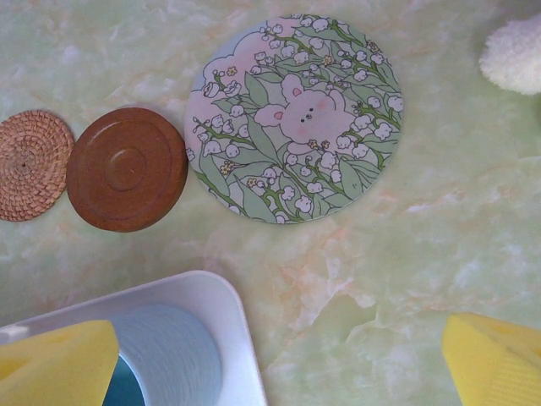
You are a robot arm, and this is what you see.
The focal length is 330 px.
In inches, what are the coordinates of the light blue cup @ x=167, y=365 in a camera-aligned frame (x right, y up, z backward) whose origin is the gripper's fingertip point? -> [-2.4, -2.2, -3.6]
